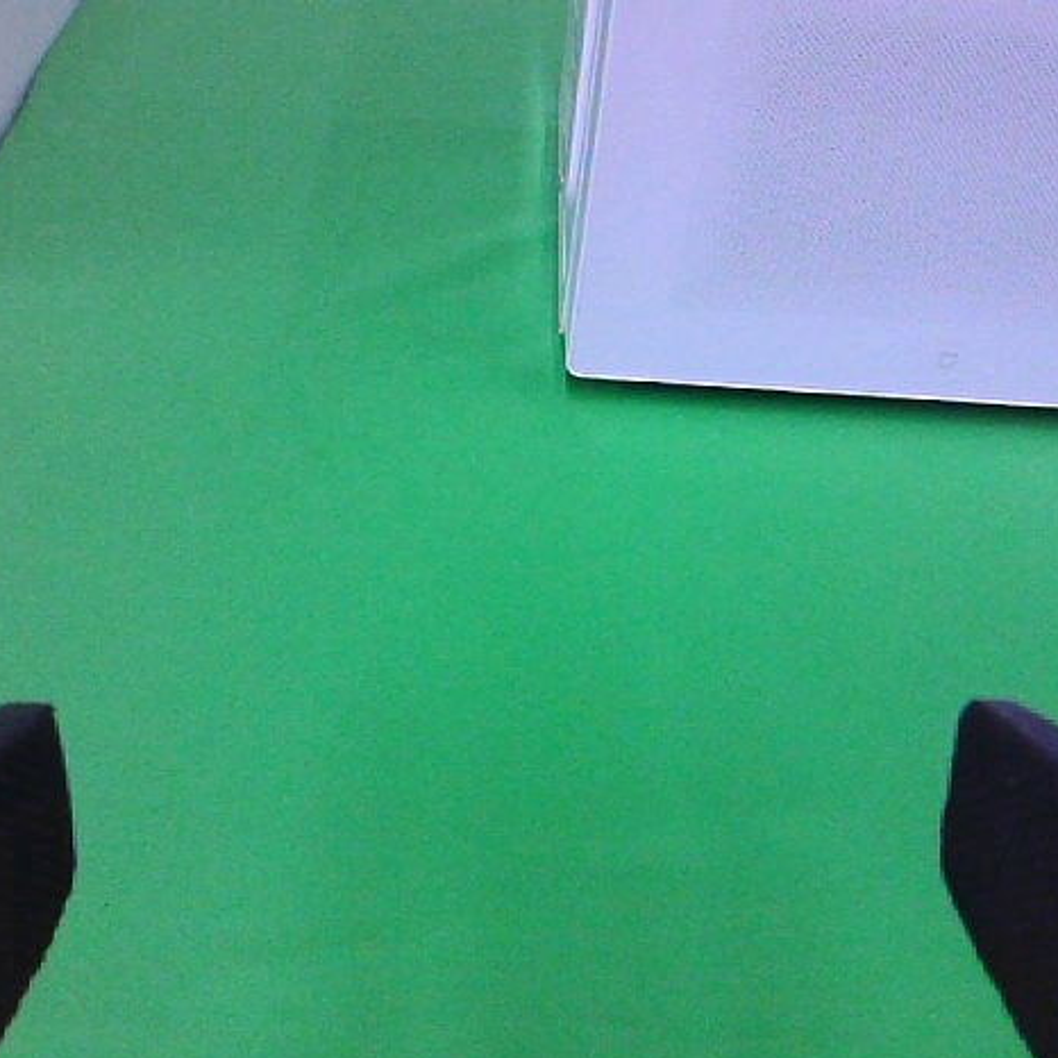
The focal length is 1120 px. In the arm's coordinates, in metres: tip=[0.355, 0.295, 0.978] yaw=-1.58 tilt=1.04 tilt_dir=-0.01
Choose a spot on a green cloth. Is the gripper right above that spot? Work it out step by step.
Green cloth: at (509, 702)
Going straight down, the gripper lands: below the image
Error right in the image ≈ 0.003 m
Error up in the image ≈ 0.141 m
Image right, in the arm's axes = (cos(yaw), sin(yaw)) = (cos(-1.58), sin(-1.58)) = (-0.009, -1.000)
Image up, in the arm's axes = (-sin(yaw), cos(yaw)) = (1.000, -0.009)
Move = error right × image right + error up × image up = 0.003 × (-0.009, -1.000) + 0.141 × (1.000, -0.009) = (0.141, -0.004) m
Goal = tip + move = (0.355, 0.295) + (0.141, -0.004) = (0.496, 0.291) m
Length of the move = √(0.141² + (-0.004)²) = 0.141 m
Lined up (within 0.02 m)? 0.141 ≥ 0.02, so no
